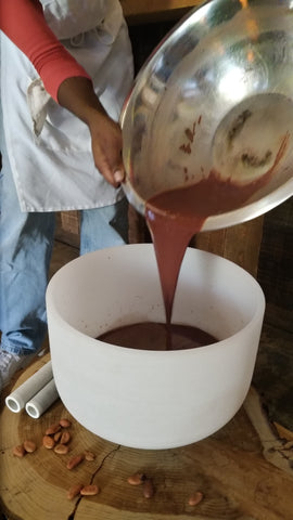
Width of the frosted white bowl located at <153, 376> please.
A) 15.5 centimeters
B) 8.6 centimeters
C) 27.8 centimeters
C)
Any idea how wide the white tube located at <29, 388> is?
2.6 centimeters
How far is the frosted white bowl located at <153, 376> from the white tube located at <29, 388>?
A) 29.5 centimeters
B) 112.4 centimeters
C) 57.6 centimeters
A)
